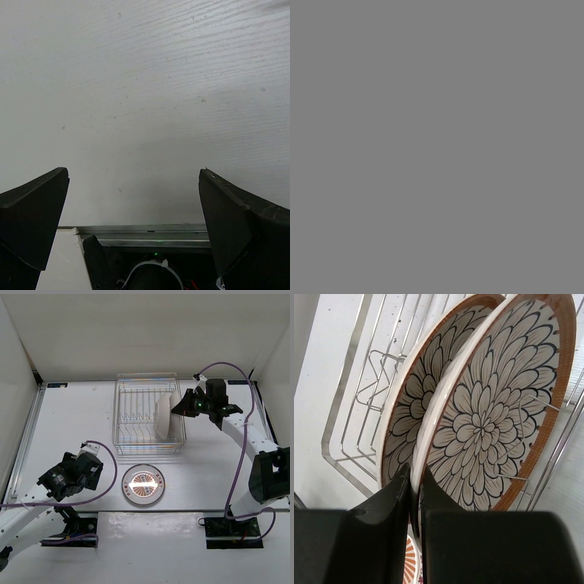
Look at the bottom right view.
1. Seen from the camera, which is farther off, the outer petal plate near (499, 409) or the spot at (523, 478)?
I think the spot at (523, 478).
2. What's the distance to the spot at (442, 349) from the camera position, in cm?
The depth is 15.6 cm.
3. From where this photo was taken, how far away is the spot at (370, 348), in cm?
Roughly 48.2 cm from the viewpoint.
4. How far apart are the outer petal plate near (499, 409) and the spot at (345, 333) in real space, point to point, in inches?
It comes to 18.6 in.
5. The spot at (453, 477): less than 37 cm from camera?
yes
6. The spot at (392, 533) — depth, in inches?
Roughly 2.5 in from the viewpoint.
